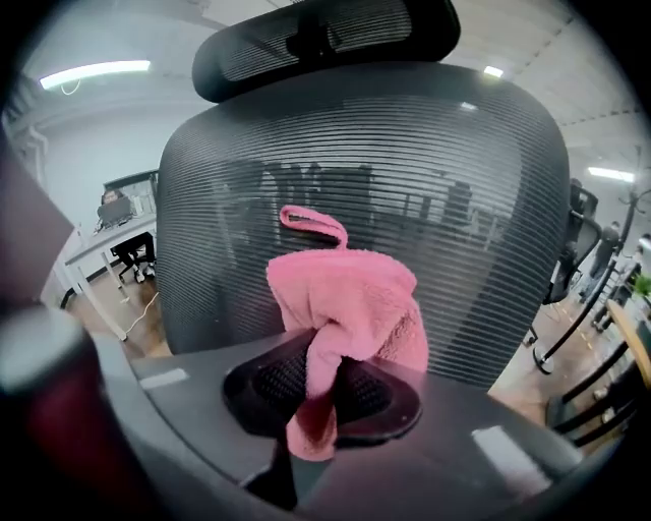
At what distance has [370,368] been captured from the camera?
67 mm

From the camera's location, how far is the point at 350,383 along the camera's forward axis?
0.081 m

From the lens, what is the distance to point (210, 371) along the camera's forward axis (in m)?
0.040

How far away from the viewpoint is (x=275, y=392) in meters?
0.062

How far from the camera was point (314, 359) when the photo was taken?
0.080 metres

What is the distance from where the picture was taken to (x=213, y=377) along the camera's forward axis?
3.8cm

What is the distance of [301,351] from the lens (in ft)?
0.270

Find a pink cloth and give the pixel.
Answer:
(346, 306)

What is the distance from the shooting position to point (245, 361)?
2.00 inches
